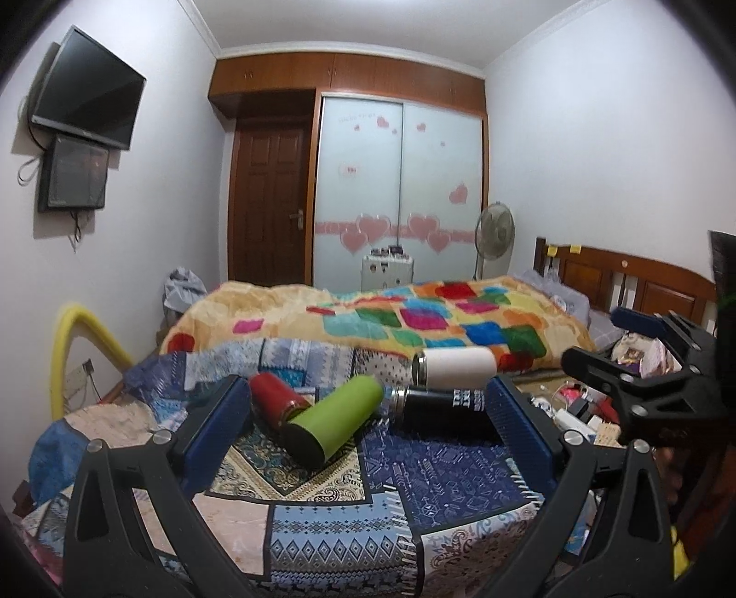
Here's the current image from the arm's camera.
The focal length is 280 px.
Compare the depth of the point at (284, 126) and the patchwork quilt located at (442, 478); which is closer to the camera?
the patchwork quilt located at (442, 478)

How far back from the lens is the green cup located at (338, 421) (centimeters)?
around 32 cm

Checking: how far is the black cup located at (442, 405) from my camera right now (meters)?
around 0.35 m

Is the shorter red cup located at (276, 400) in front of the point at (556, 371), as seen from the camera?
yes

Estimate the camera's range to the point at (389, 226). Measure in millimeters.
around 2301 mm

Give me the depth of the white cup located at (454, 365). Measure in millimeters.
around 439 mm

